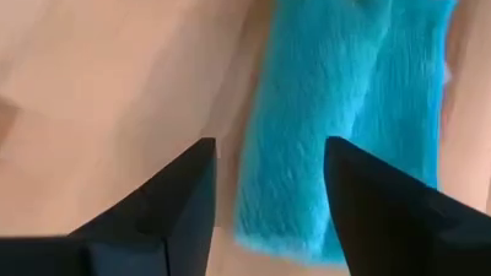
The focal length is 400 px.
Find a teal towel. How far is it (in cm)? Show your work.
Pixel: (351, 77)
Edges: (261, 78), (439, 116)
Size in pixels = √((439 − 261)² + (116 − 78)²) = 182 px
Actual size ≈ 9.2 cm
Depth = focal length × actual size ÷ size in pixels = 400 × 9.2 ÷ 182 = 20.2 cm
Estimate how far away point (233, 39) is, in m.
0.19
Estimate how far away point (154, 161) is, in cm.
16.6
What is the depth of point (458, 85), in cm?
20.9
